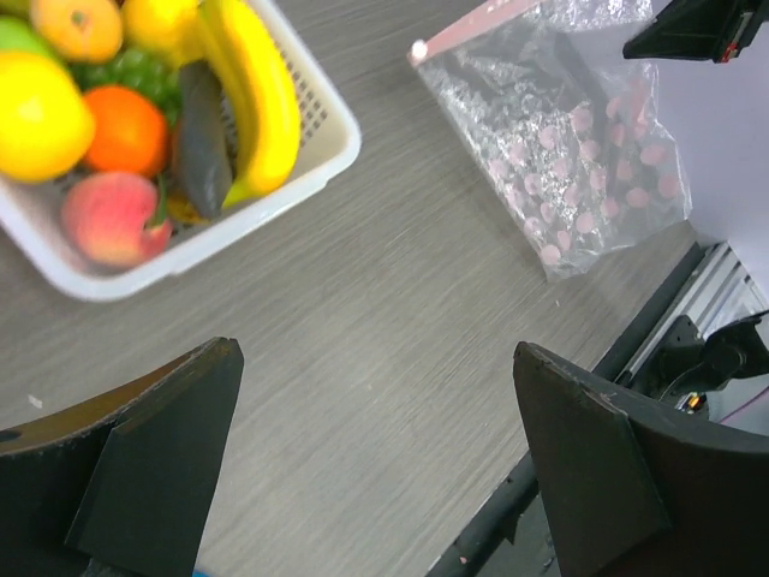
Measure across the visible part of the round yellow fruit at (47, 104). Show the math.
Physical size ~ 7.7 cm
Edges: (47, 58), (47, 179)
Apparent size = 179 - 58 = 121 px
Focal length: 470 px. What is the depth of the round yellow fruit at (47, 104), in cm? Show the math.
Distance from the camera = focal length * physical size / apparent size = 470 * 7.7 / 121 = 29.9 cm
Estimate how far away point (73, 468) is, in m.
0.068
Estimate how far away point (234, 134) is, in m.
0.454
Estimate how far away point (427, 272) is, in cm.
53.4
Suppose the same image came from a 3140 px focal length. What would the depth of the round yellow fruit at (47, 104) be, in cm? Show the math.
Distance from the camera = focal length * physical size / apparent size = 3140 * 7.7 / 121 = 199.8 cm
